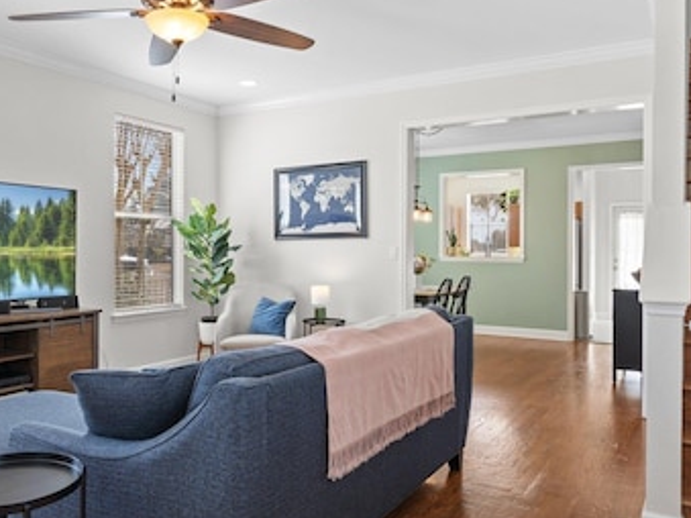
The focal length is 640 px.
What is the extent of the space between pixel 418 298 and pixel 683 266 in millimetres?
4754

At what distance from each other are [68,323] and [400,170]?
3.07 metres

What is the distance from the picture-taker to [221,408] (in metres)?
1.69

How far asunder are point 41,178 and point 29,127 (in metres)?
0.40

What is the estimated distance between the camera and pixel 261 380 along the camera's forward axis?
177 cm

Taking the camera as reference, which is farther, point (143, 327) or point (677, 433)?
point (143, 327)

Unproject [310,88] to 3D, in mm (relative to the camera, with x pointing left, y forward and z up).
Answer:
(342, 5969, 1591)

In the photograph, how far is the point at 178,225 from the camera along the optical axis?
230 inches

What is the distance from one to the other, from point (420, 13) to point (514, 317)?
5.55m

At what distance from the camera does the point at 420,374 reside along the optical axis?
2.81 m

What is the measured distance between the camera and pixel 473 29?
4529 millimetres

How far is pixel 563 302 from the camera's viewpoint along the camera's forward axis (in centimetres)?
849

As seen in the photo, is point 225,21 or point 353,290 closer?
point 225,21

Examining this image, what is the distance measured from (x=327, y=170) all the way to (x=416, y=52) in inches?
60.2

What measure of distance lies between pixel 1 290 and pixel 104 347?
3.90 ft

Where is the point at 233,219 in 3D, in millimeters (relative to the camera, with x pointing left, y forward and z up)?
(1193, 6626, 417)

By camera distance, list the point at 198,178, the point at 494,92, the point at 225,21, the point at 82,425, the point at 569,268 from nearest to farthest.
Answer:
the point at 82,425 → the point at 225,21 → the point at 494,92 → the point at 198,178 → the point at 569,268

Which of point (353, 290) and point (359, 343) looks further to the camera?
point (353, 290)

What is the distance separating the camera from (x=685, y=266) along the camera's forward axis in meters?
2.78

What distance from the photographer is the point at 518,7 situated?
4.15m

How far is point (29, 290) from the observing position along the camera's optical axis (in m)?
4.56

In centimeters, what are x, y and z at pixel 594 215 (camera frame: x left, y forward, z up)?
(-312, 847, 56)

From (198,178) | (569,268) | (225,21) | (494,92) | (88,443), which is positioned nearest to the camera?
(88,443)
